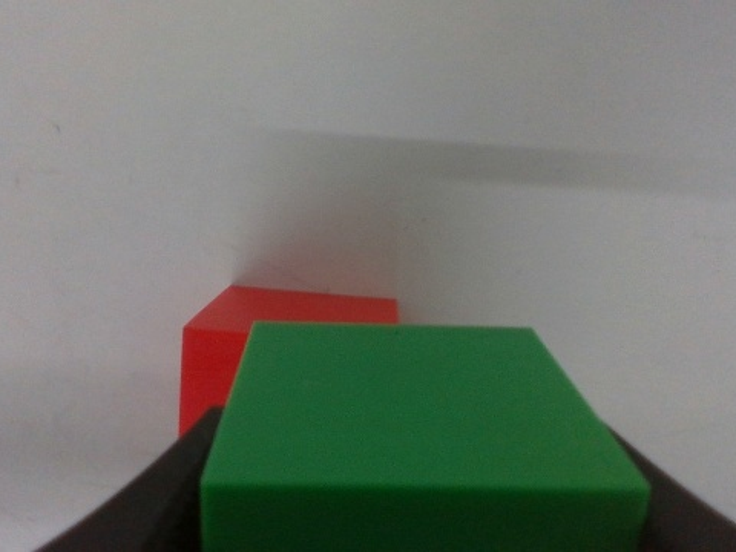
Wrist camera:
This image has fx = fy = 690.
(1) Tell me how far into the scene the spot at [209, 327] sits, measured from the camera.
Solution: 15.4 centimetres, roughly.
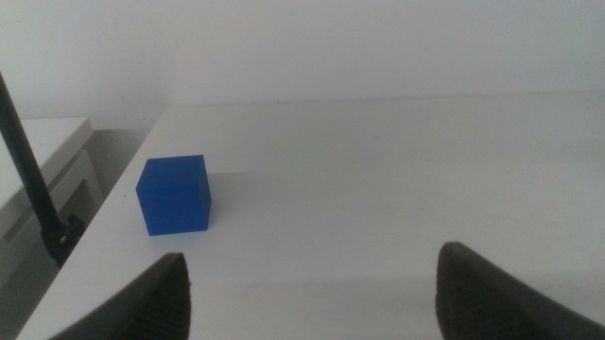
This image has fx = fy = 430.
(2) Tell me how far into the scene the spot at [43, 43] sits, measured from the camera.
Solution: 59.0 centimetres, roughly.
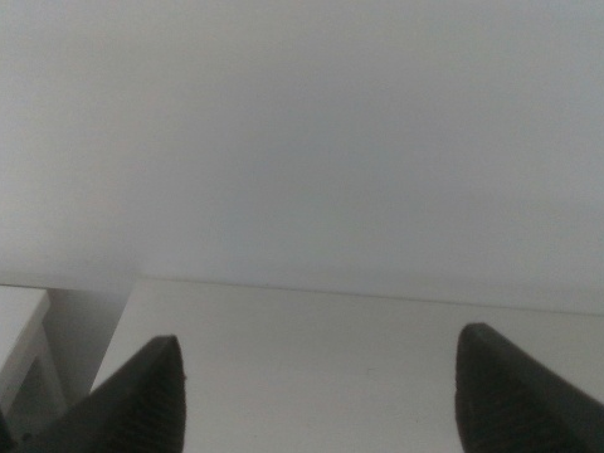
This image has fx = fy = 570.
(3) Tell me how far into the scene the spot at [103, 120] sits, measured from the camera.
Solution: 59.6 centimetres, roughly.
